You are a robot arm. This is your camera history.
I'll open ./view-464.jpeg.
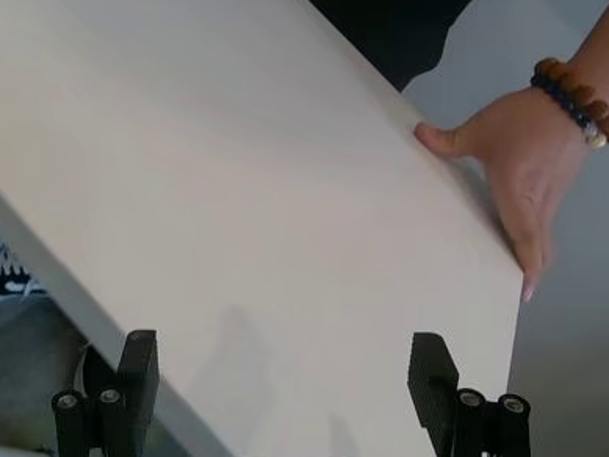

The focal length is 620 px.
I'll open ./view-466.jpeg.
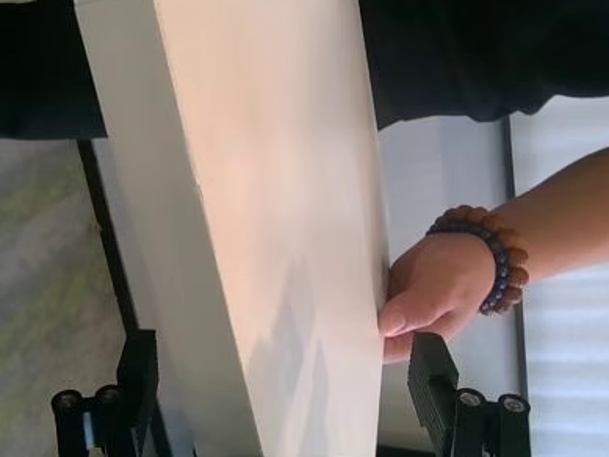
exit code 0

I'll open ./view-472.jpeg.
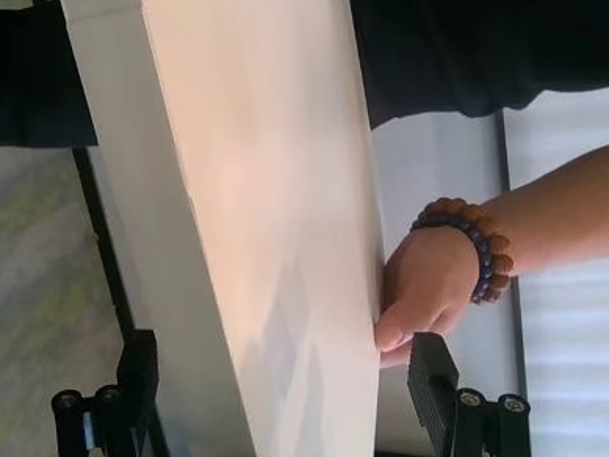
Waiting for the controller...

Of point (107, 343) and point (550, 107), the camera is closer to point (550, 107).
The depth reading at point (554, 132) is 1.30 m.
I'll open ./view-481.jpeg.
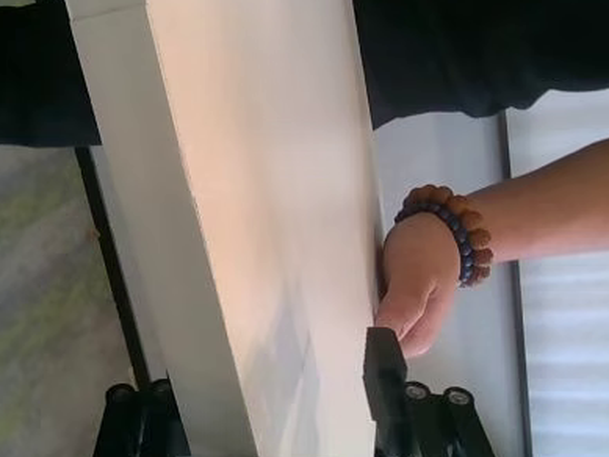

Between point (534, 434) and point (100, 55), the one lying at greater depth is point (534, 434).
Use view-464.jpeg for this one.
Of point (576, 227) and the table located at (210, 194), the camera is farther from point (576, 227).
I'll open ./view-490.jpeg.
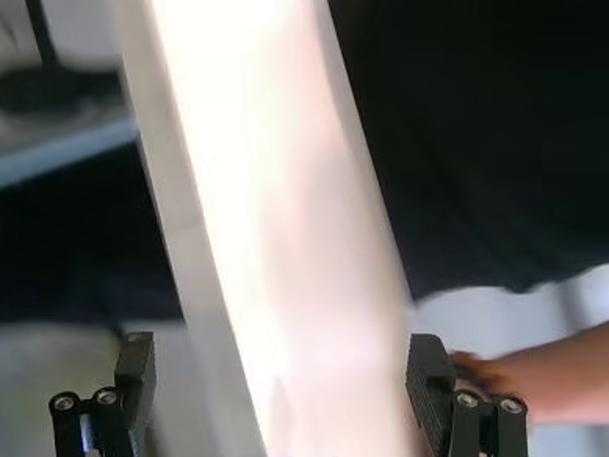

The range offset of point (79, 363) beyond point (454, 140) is 0.82 m.
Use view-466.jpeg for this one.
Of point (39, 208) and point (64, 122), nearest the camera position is point (64, 122).
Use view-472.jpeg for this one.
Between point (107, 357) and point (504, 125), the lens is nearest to point (504, 125).
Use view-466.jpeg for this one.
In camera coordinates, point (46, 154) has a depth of 1.36 m.
